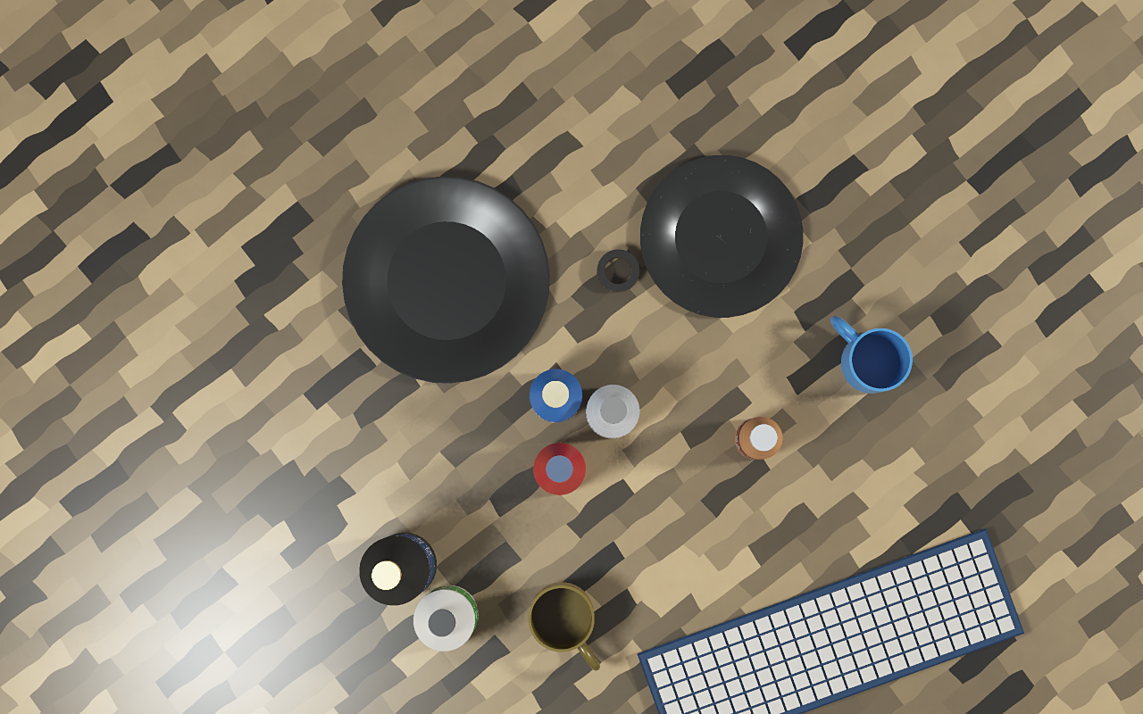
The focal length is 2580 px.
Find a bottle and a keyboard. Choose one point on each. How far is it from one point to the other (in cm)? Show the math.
Bottle: pixel (613, 411), depth ~ 290.1 cm
Keyboard: pixel (840, 636), depth ~ 301.0 cm
Offset across the image ~ 37.6 cm
Depth offset = 301.0 - 290.1 = 10.9 cm
Straight-line distance = sqrt(offset across the image**2 + depth offset**2) = sqrt(37.6**2 + 10.9**2) = 39.1 cm
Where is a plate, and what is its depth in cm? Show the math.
Pixel: (721, 236)
Edge pixels: (640, 236), (802, 236)
Apparent size = 802 - 640 = 162 px
Physical size ~ 19.0 cm
Depth = focal length * physical size / apparent size = 2580 * 19.0 / 162 = 302.6 cm
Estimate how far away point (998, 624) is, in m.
3.011
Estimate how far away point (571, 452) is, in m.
2.922
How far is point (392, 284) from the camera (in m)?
3.041
